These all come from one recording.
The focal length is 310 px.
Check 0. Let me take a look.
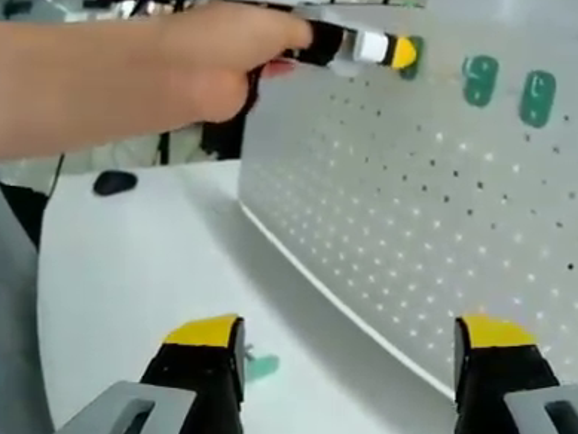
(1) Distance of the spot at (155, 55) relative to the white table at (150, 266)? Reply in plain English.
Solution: They're about 0.354 m apart.
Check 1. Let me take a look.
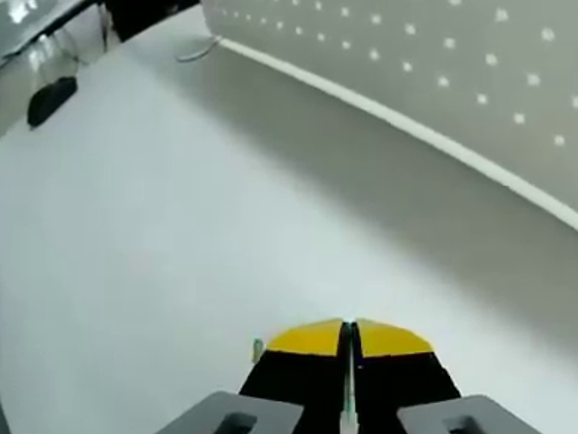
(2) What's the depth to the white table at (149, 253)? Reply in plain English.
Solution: About 0.183 m from the camera.
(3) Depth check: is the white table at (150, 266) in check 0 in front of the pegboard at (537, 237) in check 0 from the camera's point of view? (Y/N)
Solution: N.
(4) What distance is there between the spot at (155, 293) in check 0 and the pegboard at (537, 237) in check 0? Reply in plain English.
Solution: Close to 0.419 m.
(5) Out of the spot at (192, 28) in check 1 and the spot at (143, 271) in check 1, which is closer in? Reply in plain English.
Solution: The spot at (143, 271) in check 1 is closest.
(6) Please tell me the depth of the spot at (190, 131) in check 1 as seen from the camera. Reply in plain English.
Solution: About 0.245 m from the camera.
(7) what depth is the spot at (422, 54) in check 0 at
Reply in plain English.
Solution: The spot at (422, 54) in check 0 sits about 0.242 m away.
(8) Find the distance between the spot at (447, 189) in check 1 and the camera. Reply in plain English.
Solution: Estimated at 0.170 m.
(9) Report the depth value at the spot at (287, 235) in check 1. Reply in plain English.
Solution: Maybe 0.174 m.
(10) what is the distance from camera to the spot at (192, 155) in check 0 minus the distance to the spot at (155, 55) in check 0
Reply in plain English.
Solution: It's 2.791 m deeper.
